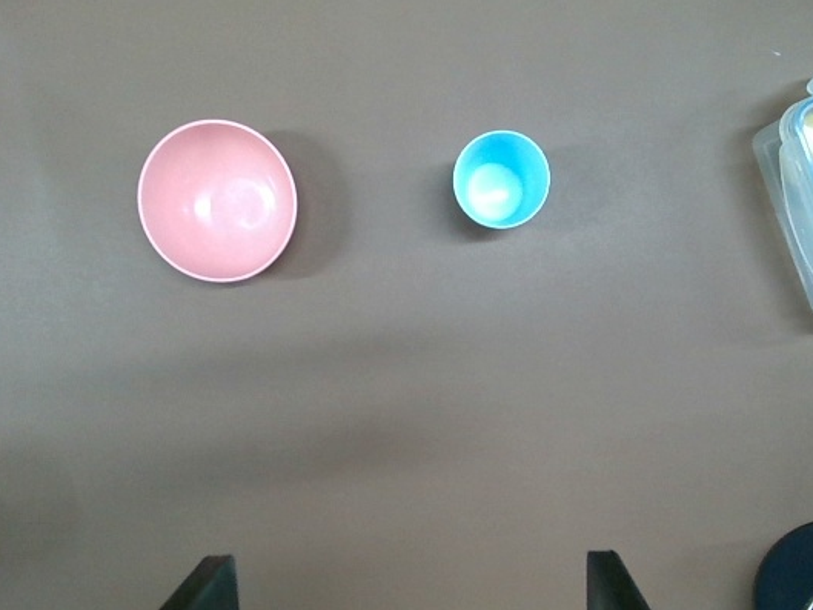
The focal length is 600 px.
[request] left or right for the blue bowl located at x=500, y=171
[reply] right
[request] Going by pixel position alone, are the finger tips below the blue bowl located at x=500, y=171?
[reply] yes
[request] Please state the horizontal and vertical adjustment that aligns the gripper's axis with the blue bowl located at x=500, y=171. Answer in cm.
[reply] right by 5.6 centimetres and up by 17.1 centimetres
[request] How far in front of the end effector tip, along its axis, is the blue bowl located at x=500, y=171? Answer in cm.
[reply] about 39.7 centimetres
